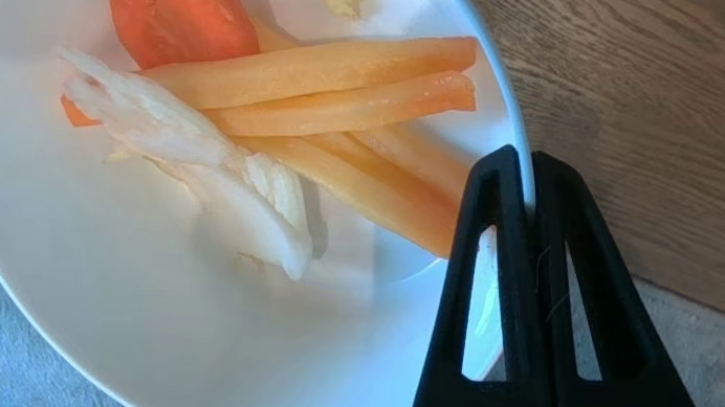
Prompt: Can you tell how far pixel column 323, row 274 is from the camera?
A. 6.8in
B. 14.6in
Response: A

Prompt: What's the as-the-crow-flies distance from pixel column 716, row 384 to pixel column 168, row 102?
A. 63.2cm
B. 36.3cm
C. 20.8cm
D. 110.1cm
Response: A

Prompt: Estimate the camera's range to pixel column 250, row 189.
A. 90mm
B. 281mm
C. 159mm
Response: C

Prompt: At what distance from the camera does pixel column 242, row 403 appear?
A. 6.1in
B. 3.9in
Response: A

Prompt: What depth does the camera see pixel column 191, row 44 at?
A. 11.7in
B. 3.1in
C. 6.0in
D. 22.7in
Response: C

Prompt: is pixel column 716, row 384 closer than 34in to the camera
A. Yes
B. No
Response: A

